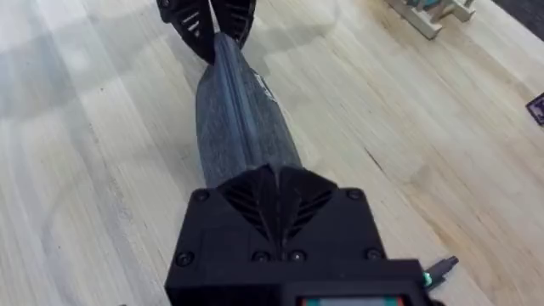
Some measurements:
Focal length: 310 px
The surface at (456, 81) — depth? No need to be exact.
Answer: approx. 37cm
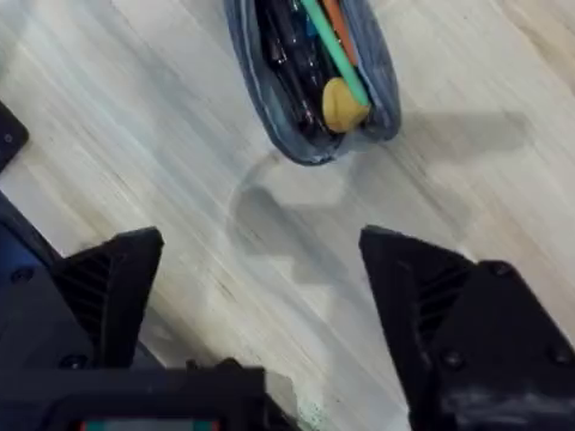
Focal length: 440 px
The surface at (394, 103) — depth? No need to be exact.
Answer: approx. 30cm
